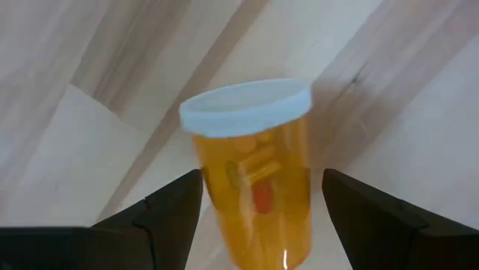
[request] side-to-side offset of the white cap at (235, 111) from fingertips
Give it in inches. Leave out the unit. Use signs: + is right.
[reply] -0.5
